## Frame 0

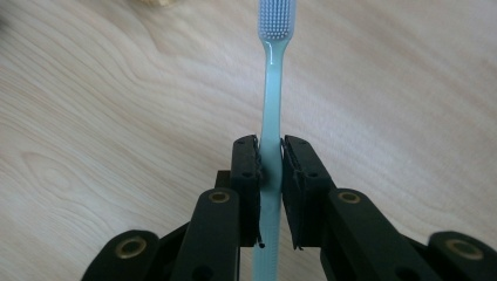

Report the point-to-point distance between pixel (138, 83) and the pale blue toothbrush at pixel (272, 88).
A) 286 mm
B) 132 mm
B
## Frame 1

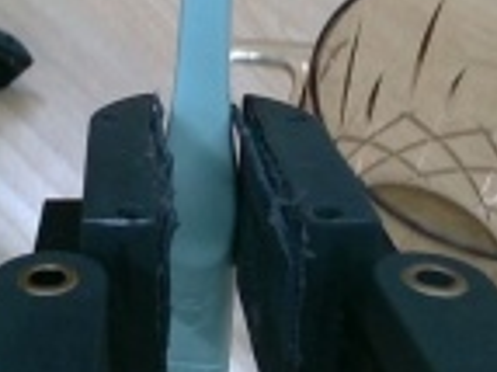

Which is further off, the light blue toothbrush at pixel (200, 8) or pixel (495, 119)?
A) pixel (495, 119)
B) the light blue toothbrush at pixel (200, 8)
A
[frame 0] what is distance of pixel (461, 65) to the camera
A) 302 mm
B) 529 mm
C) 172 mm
C
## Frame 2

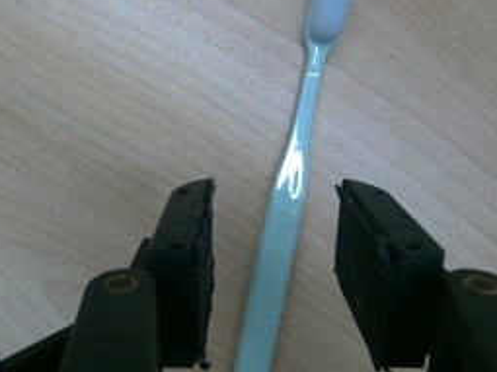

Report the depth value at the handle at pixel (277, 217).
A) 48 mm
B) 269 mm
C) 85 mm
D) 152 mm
D
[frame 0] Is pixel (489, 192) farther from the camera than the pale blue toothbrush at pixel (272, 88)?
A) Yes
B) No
A
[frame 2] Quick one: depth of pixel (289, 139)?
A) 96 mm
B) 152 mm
B
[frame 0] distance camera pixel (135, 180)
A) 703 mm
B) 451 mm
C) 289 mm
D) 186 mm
D
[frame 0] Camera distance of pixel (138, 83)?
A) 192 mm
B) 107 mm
A
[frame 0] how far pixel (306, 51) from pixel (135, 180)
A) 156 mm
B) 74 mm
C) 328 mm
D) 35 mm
A
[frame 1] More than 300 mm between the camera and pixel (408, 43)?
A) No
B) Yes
A
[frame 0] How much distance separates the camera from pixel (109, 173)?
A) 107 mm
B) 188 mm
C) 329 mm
B
